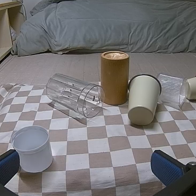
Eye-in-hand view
- Which one is more in the foreground, the wooden cylinder cup at (114,78) or the grey duvet at (139,25)?
- the wooden cylinder cup
- What is the longest measurement of the wooden cylinder cup at (114,78)?
- 13.3cm
- Tell me how far into the scene the small white cup at (32,149) sits, measured from the camera.
- 29.1cm
